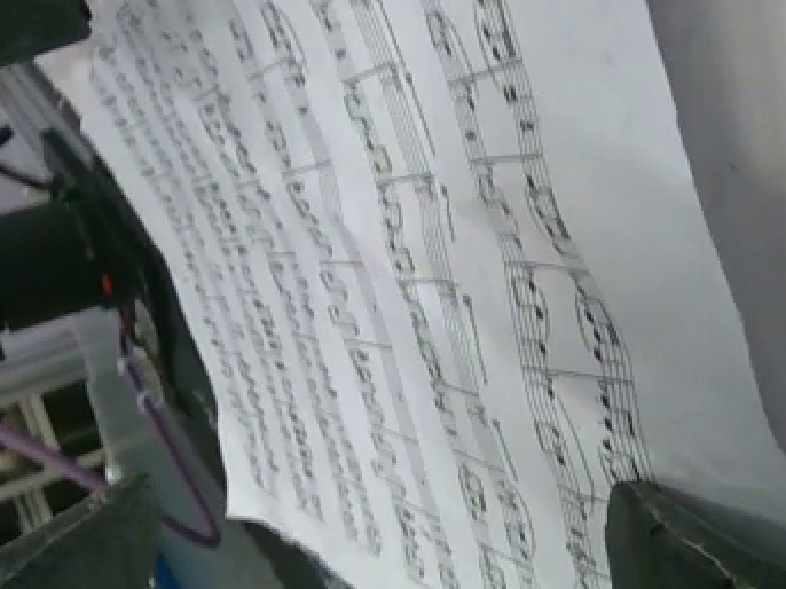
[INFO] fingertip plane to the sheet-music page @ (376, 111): 71 mm
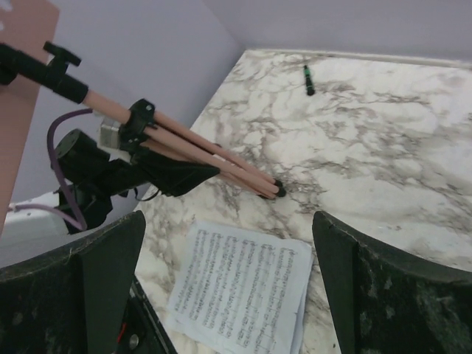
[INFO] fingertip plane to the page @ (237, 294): 101 mm
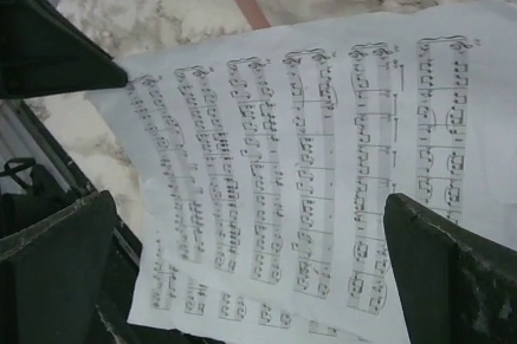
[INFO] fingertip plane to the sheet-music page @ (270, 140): 136 mm
